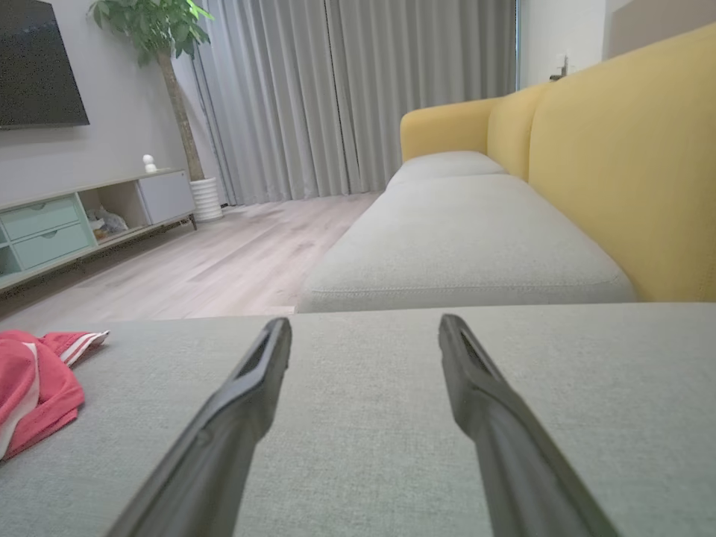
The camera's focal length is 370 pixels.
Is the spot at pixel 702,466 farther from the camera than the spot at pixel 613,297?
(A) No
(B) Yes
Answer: (A) No
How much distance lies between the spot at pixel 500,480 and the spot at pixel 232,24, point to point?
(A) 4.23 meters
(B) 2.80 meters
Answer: (A) 4.23 meters
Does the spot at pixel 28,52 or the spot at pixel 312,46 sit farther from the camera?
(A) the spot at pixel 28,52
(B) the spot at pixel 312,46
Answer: (B) the spot at pixel 312,46
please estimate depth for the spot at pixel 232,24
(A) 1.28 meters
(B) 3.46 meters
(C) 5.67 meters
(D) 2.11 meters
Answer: (B) 3.46 meters
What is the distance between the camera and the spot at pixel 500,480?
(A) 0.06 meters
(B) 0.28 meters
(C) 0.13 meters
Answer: (A) 0.06 meters
